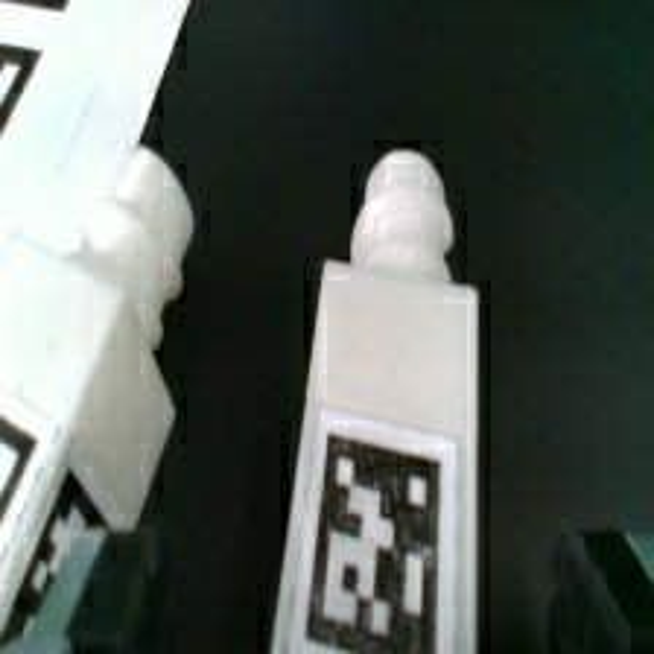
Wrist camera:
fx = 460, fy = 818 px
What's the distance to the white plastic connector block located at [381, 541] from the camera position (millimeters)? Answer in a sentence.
Its depth is about 76 millimeters.
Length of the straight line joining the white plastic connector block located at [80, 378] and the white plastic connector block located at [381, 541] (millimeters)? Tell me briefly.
Estimated: 60 millimeters.
